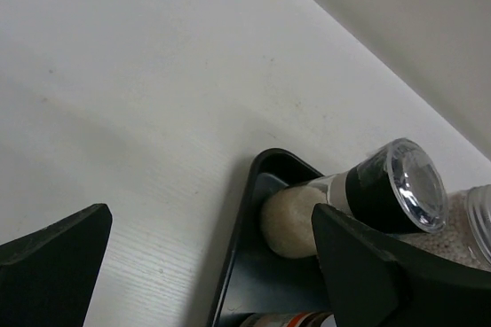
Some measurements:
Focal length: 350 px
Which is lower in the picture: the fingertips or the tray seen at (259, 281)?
the tray seen at (259, 281)
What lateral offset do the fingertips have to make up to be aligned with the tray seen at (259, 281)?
right: 3.7 cm
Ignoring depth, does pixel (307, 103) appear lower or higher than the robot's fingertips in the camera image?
higher
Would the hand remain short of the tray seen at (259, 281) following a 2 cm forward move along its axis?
yes
